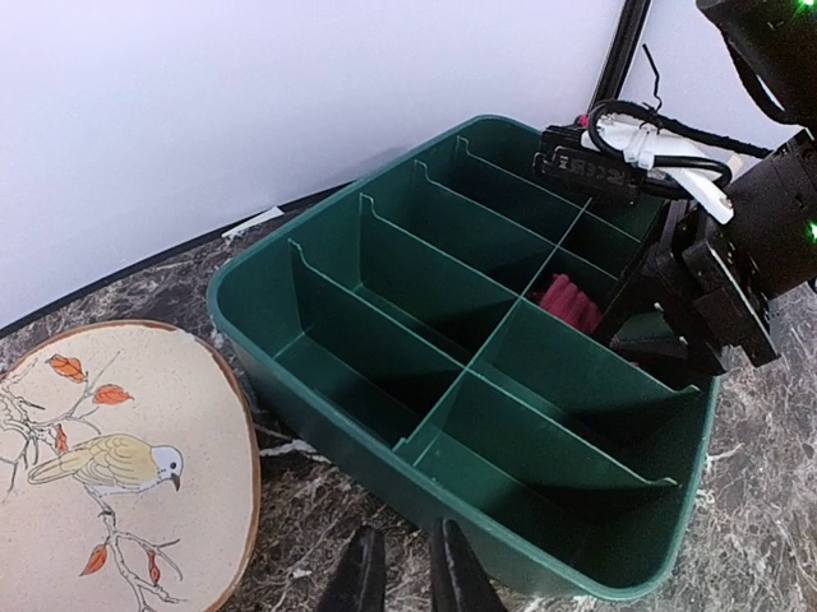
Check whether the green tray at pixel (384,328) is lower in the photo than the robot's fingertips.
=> No.
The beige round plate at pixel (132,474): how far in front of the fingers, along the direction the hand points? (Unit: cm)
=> 8.0 cm.
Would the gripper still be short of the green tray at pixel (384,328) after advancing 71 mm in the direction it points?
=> Yes.
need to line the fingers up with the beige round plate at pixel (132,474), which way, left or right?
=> Left.
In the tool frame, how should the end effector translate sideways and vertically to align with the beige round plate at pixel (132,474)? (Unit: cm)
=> Left: 14.5 cm, then down: 7.7 cm.
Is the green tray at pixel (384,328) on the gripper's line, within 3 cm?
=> Yes.
